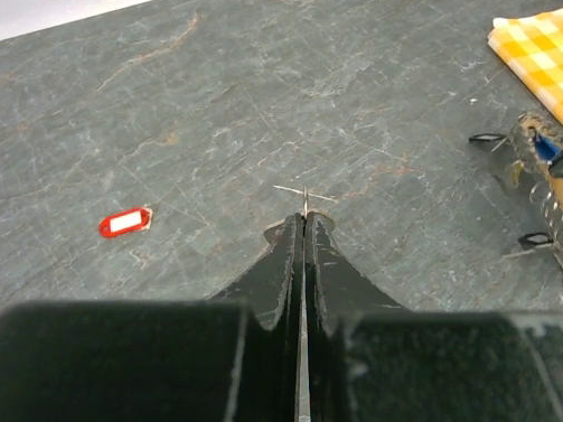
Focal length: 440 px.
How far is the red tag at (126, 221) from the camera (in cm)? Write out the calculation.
Physical size ≈ 5.0 cm
Edge pixels: (100, 228), (151, 215)
Size in the image = √((151 - 100)² + (228 - 215)²) = 53 px
Depth = focal length · physical size / size in the image = 440 · 5.0 / 53 = 41.5 cm
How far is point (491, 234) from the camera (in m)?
0.415
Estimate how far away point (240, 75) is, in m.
0.542
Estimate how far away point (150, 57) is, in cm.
56.5
